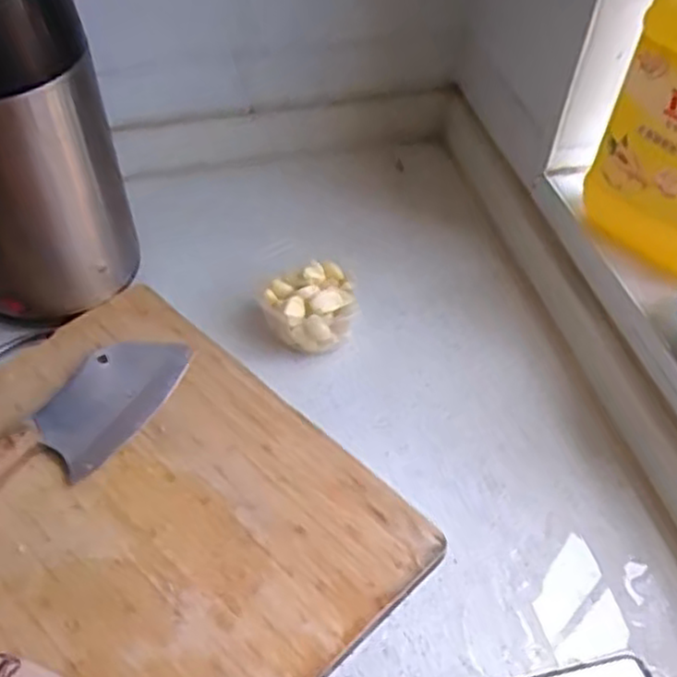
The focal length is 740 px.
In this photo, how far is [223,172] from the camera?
0.874 meters

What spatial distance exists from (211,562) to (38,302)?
30.6cm

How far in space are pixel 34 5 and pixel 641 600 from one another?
61.6 cm

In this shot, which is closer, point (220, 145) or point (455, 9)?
point (220, 145)

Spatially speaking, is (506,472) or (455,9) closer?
(506,472)

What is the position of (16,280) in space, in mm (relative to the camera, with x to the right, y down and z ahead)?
(-284, -49, 648)

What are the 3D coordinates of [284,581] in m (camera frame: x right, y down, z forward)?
(-0.039, 0.176, 0.511)

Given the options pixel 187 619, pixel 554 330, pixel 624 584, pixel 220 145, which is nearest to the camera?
pixel 187 619

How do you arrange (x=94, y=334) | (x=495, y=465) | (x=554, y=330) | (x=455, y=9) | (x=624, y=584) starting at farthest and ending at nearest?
(x=455, y=9) > (x=554, y=330) > (x=94, y=334) > (x=495, y=465) > (x=624, y=584)

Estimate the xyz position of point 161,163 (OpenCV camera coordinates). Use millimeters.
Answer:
(-200, -192, 850)

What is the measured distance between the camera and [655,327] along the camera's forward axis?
2.000 feet

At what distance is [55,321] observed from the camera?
68.8 centimetres

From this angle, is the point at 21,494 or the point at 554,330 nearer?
the point at 21,494

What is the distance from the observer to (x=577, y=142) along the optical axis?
2.416ft

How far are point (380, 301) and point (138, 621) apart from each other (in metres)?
0.384

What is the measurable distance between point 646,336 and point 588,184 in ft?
0.484

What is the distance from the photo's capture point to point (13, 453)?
0.555 metres

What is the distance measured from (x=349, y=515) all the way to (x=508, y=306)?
31.3cm

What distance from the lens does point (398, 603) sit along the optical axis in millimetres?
521

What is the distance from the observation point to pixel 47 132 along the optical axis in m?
0.564

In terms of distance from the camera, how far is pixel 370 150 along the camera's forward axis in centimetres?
91.1

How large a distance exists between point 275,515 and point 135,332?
0.233m

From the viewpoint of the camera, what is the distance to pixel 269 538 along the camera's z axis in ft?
1.746
